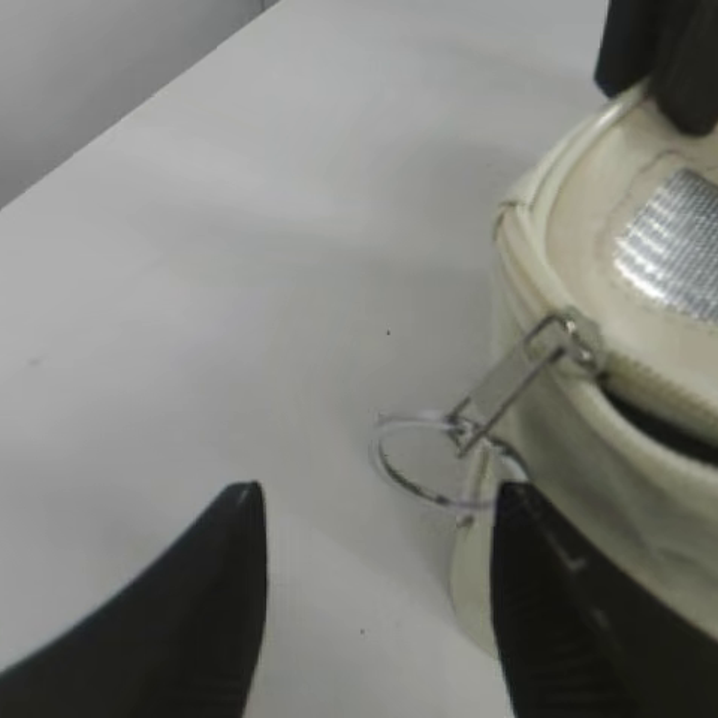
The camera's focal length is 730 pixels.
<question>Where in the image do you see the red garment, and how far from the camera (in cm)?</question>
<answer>I don't see any red garment in this image.</answer>
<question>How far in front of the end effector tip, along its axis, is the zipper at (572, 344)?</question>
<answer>Approximately 0.6 cm.</answer>
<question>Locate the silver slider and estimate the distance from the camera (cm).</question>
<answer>(519, 386), 12.9 cm</answer>
